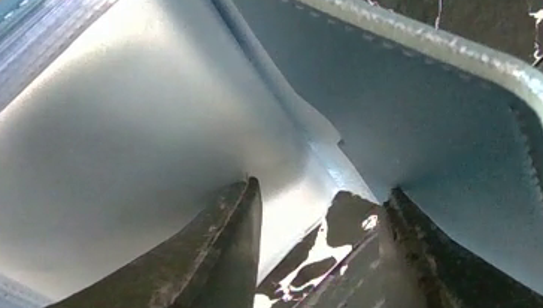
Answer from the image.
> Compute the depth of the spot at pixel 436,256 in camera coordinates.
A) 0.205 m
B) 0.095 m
B
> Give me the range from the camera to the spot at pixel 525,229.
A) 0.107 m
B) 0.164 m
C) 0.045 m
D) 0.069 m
A
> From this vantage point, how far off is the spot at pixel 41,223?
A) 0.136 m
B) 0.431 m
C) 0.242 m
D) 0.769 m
A
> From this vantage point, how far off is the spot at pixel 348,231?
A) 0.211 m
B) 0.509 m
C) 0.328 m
A
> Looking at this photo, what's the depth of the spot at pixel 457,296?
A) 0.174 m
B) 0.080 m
B
